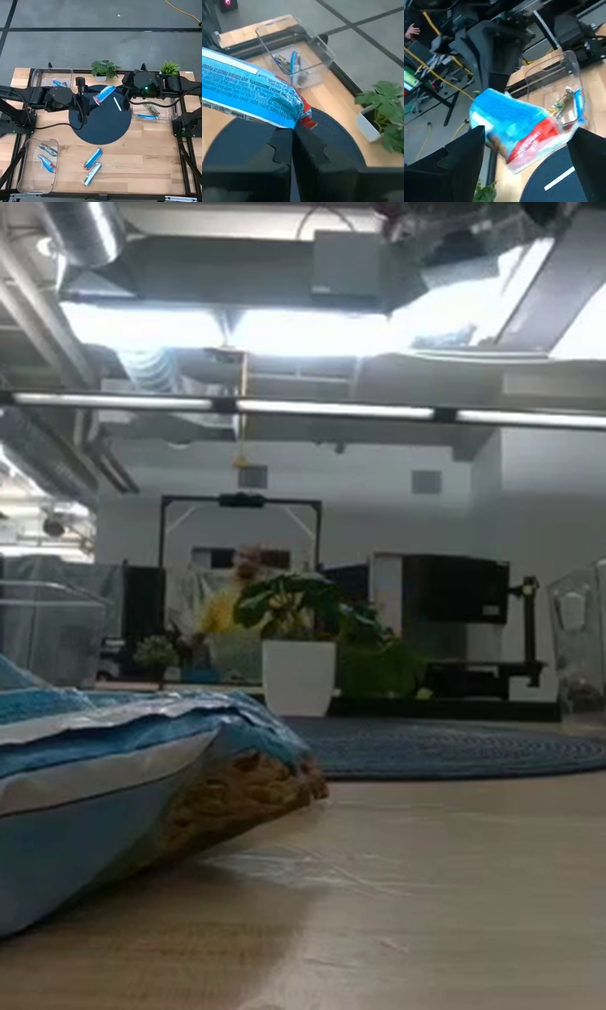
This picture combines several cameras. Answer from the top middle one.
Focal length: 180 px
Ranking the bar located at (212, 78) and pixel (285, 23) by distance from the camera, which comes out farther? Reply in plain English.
When the bar located at (212, 78) and pixel (285, 23) are compared by camera distance, the farther is pixel (285, 23).
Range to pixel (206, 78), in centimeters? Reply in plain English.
The estimated depth of pixel (206, 78) from the camera is 9.5 centimeters.
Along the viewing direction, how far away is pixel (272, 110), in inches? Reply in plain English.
From the lens, pixel (272, 110) is about 3.8 inches away.
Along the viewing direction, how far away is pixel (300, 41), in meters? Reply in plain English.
The z-distance from the camera to pixel (300, 41) is 0.683 meters.
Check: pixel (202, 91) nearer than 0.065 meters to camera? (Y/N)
N
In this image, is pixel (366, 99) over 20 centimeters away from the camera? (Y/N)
Y
